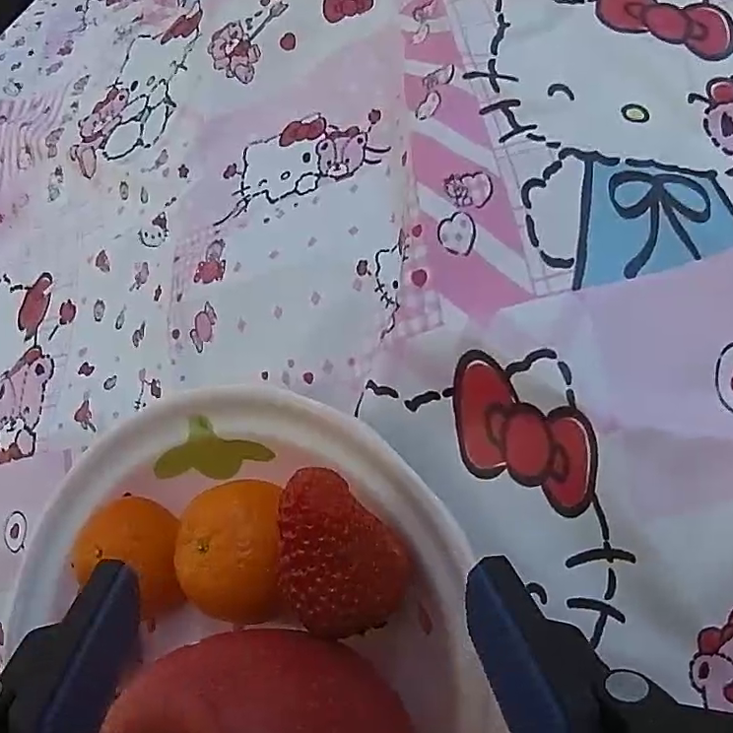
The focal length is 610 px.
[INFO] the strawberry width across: 3.2 cm.
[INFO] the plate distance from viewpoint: 20.9 cm.
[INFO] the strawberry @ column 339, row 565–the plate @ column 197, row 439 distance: 8.4 cm.
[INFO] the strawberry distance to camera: 14.3 cm.
